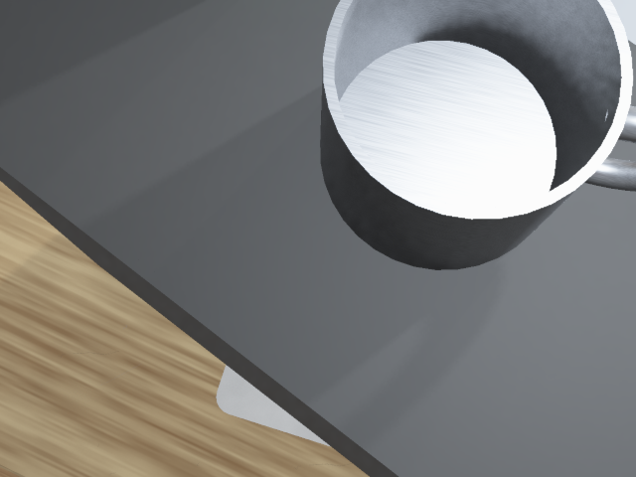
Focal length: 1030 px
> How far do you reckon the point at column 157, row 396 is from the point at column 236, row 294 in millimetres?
roughly 466 millimeters
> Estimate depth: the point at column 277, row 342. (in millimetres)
Somewhere near 345 millimeters.
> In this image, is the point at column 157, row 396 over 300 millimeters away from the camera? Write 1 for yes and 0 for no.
1
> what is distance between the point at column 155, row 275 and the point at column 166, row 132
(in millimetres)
Around 50 millimeters, point to point.
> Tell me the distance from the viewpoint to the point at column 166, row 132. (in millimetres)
Depth: 359 millimeters.
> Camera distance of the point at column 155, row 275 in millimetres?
Maybe 349 millimeters.
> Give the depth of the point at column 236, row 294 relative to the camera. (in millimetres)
The depth is 348 millimeters.
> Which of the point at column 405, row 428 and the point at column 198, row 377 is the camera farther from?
My answer is the point at column 198, row 377.
